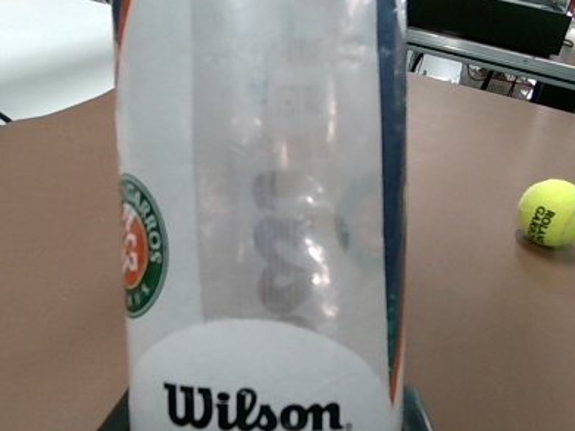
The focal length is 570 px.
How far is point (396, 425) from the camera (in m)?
0.12
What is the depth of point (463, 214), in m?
0.62
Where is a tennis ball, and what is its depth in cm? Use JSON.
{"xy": [552, 206], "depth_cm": 55.1}
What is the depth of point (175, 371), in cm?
10.7
